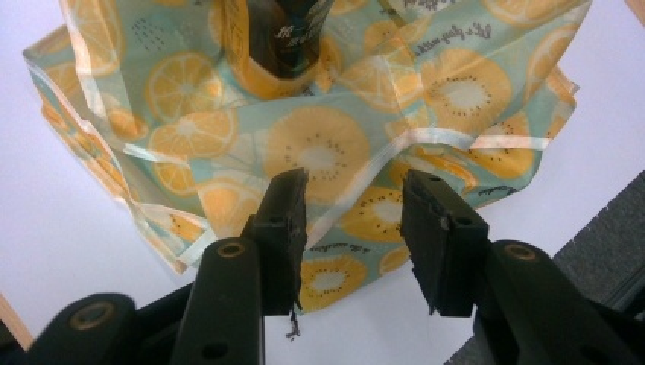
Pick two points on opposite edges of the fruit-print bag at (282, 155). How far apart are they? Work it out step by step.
Actual size ≈ 27.5 cm
Edges: (76, 155), (540, 155)
Size in the image = 540 − 76 = 464 px
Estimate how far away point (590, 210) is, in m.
0.258
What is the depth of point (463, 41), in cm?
15.7
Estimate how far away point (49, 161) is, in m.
0.198
